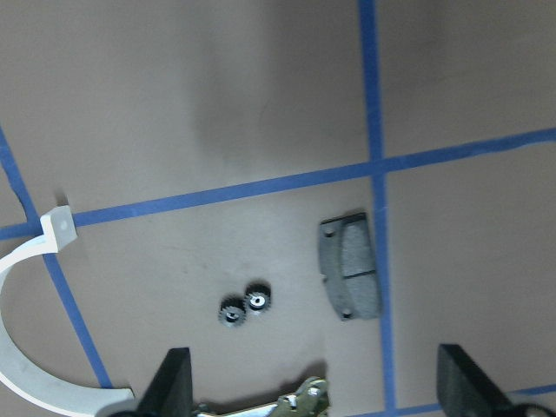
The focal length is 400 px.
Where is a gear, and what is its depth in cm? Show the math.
Pixel: (232, 314)
Edge pixels: (219, 312), (245, 312)
Apparent span = 245 − 219 = 26 px
True span ≈ 2.0 cm
Depth = focal length × true span / apparent span = 400 × 2.0 / 26 = 30.8 cm
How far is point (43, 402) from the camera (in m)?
0.324
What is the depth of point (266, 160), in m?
0.272
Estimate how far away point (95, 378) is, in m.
0.339
